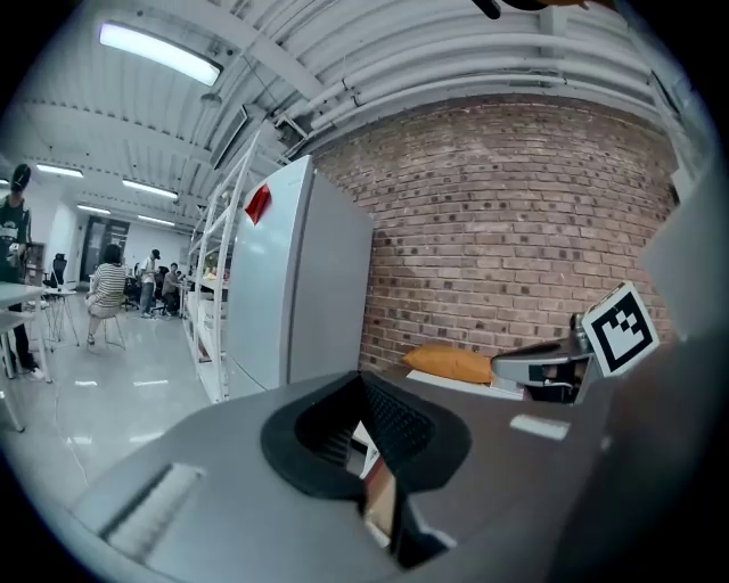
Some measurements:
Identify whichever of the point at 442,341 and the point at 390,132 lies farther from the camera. the point at 390,132
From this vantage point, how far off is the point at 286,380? 19.9 inches
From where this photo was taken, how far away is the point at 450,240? 31.7 inches
